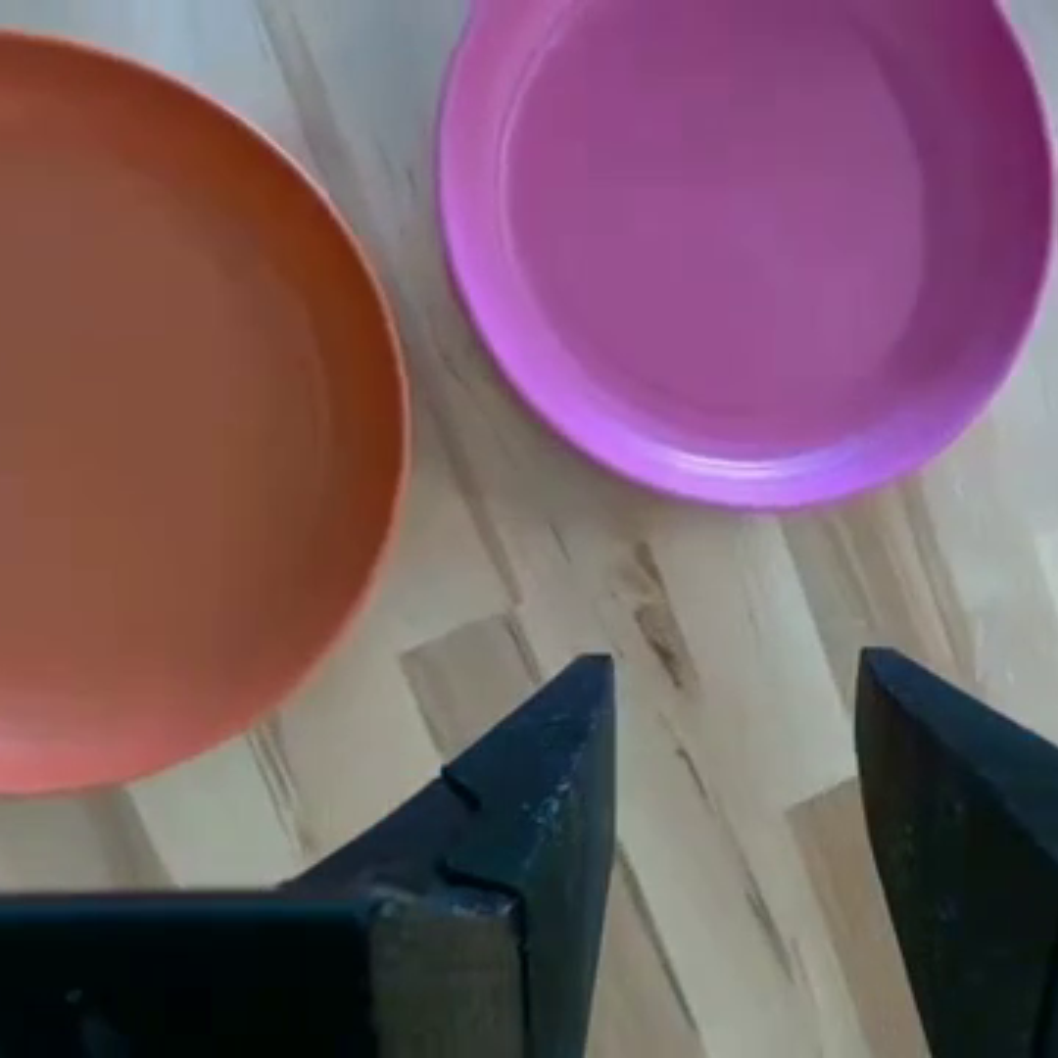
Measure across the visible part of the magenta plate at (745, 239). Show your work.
Actual size ≈ 19.2 cm
Edge pixels: (448, 254), (1050, 254)
Size in pixels = 1050 − 448 = 602 px
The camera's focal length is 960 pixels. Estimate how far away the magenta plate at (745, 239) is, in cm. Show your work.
Depth = focal length × actual size / size in pixels = 960 × 19.2 / 602 = 30.6 cm
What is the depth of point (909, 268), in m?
0.323
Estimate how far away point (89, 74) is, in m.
0.249
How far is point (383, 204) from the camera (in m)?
0.292
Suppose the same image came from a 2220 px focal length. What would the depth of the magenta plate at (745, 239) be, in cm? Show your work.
Depth = focal length × actual size / size in pixels = 2220 × 19.2 / 602 = 70.8 cm
